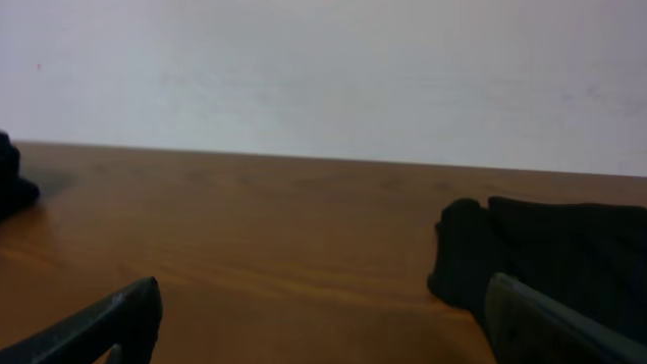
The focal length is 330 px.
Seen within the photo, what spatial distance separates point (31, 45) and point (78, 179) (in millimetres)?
295

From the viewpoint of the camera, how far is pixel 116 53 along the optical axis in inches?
23.59

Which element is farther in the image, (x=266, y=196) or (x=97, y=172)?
(x=97, y=172)

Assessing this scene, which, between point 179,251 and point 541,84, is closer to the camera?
point 179,251

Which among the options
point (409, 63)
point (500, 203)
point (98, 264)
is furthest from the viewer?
point (409, 63)

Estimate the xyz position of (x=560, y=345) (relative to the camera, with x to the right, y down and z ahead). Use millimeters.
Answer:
(49, 33, 68)

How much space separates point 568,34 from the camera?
0.477m

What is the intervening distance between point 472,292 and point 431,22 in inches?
15.33

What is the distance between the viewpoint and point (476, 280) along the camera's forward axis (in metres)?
0.331

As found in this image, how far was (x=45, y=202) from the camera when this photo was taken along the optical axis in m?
0.497

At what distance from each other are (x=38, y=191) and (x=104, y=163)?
0.130 metres

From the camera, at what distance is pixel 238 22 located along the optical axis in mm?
540

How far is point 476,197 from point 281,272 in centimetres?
32.1

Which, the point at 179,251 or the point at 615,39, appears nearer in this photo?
the point at 179,251

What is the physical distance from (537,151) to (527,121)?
58mm

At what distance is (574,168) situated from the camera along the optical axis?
0.563m

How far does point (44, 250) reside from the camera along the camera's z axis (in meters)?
0.397

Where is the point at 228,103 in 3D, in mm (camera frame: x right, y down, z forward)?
(-175, -145, 609)

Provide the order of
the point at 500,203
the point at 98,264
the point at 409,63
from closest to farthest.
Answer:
the point at 98,264, the point at 500,203, the point at 409,63

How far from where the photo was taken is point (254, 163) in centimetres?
61.7

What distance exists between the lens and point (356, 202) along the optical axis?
1.629 ft

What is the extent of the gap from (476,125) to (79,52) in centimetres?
73.3

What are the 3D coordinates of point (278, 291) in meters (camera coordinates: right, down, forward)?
(-0.047, 0.113, 0.343)
